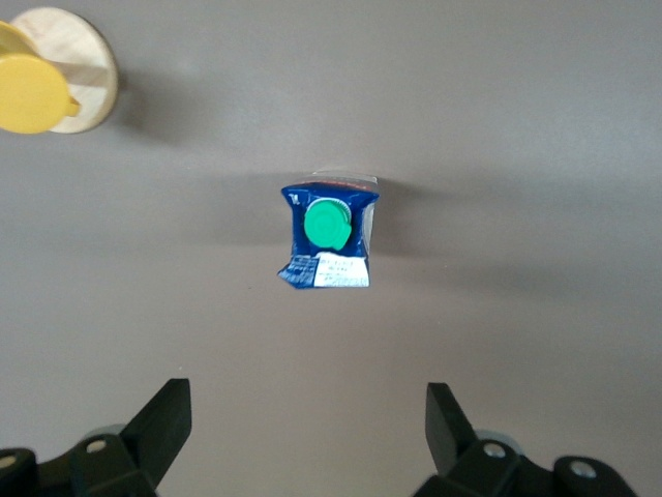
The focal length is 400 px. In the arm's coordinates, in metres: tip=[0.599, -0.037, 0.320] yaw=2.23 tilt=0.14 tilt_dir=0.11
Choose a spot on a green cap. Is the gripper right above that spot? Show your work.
Green cap: at (327, 222)
Spot straight below the gripper: (345, 248)
Offset right in the image ~ -0.002 m
Offset up in the image ~ 0.060 m
Image right, in the arm's axes = (cos(yaw), sin(yaw)) = (cos(2.23), sin(2.23)) = (-0.612, 0.790)
Image up, in the arm's axes = (-sin(yaw), cos(yaw)) = (-0.790, -0.612)
Move = offset right * image right + offset up * image up = -0.002 * (-0.612, 0.790) + 0.060 * (-0.790, -0.612) = (-0.046, -0.038) m
New position = tip + move = (0.599, -0.037) + (-0.046, -0.038) = (0.553, -0.075) m
Distance to move = sqrt((-0.046)**2 + (-0.038)**2) = 0.060 m
Lined up (within 0.02 m)? 0.060 >= 0.02, so no
